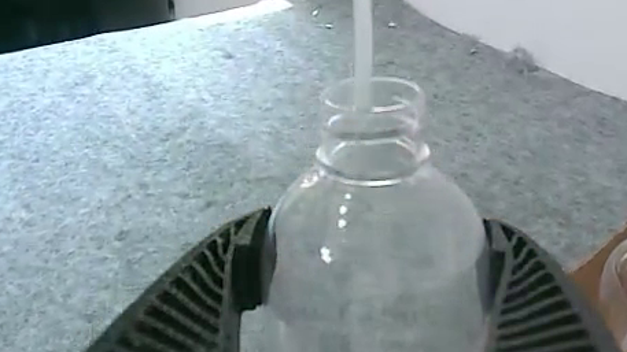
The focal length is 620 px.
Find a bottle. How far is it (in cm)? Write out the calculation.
Location: (375, 263)
Endpoints: (266, 256), (486, 256)
Size in pixels = 486 − 266 = 220 px
True size ≈ 4.2 cm
Depth = focal length × true size / size in pixels = 620 × 4.2 / 220 = 11.8 cm
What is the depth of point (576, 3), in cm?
52.7
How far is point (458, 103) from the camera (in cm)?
50.3
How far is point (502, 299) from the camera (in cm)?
10.1
